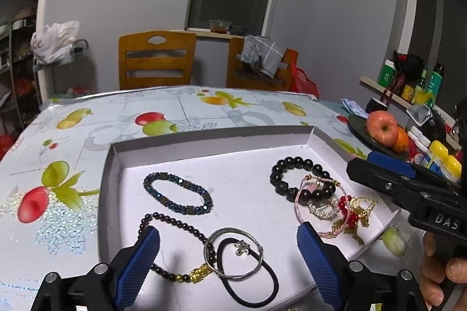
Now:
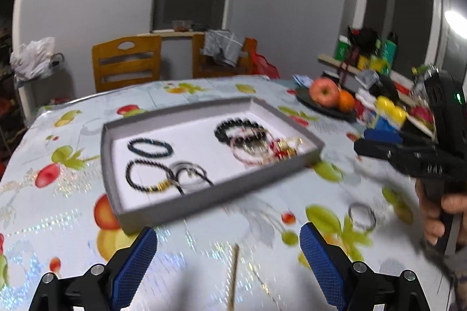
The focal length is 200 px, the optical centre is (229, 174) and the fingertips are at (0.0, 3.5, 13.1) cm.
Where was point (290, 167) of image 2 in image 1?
[363, 241]
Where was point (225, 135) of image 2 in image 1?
[285, 183]
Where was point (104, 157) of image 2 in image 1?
[106, 197]
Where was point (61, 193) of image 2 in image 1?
[45, 242]
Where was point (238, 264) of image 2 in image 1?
out of view
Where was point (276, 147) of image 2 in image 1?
[348, 209]
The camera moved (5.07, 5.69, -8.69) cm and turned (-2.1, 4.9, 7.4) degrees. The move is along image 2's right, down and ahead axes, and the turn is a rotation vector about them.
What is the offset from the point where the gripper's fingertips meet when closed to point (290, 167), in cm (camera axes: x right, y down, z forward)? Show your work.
Match in image 1: (363, 241)
Lens distortion: too large to triangulate
Depth ≈ 25.7 cm
Right of the camera ≈ 8.1 cm
Down from the camera ≈ -0.9 cm
From the fingertips = (right, down, depth) - fingertips = (8.1, -0.9, 25.7) - (0.0, 3.5, 13.1) = (8.1, -4.4, 12.6) cm
Between the fingers? no
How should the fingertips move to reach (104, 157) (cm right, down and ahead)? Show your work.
Match in image 1: (106, 197)
Lens distortion: too large to triangulate
Depth ≈ 21.4 cm
Right of the camera ≈ -15.7 cm
Down from the camera ≈ -2.1 cm
From the fingertips = (right, down, depth) - fingertips = (-15.7, -2.1, 21.4) - (0.0, 3.5, 13.1) = (-15.7, -5.6, 8.3) cm
Between the fingers? no
